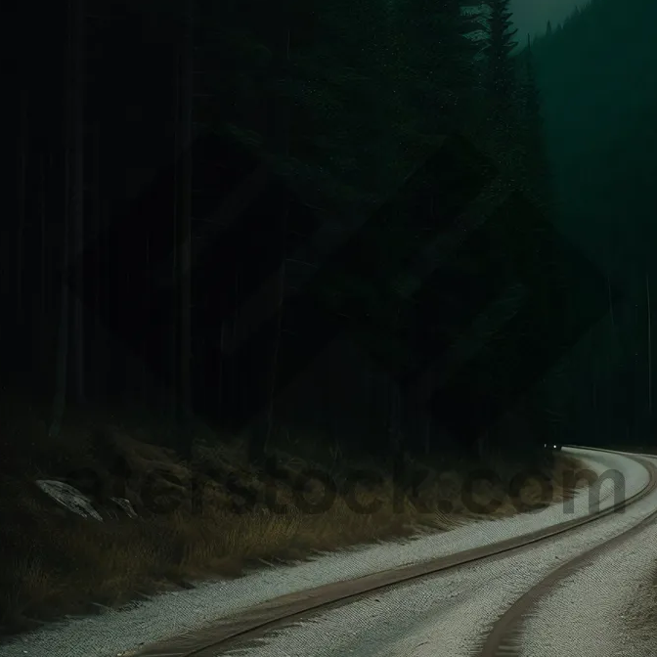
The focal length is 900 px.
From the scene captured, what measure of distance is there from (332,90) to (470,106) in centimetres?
1045

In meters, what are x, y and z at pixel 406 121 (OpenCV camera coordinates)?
(2.54, -6.76, 29.14)

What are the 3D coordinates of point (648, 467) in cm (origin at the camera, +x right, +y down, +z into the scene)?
(1682, 729, 4733)

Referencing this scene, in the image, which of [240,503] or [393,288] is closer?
[240,503]

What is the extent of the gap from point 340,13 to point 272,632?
1814 centimetres

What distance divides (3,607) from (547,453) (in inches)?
1471

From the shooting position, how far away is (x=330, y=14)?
23.7m

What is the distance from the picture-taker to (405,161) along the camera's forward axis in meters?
29.8

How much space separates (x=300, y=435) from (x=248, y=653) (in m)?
18.9

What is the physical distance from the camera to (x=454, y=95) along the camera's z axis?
31901mm

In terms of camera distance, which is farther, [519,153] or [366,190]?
[519,153]

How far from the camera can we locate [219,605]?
12.5 metres

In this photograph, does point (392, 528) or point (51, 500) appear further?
point (392, 528)

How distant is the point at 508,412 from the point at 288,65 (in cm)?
2394

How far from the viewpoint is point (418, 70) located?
31949 mm

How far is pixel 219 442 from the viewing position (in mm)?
23224

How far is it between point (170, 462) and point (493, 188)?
741 inches

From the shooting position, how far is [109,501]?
16425 millimetres

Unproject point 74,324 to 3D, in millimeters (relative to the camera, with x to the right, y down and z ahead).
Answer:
(-5831, -113, 20753)

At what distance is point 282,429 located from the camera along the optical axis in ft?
90.7

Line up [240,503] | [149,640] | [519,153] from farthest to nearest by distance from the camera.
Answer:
[519,153], [240,503], [149,640]

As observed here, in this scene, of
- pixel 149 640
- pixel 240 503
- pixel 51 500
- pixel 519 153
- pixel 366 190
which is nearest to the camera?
pixel 149 640

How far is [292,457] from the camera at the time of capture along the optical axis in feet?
82.5
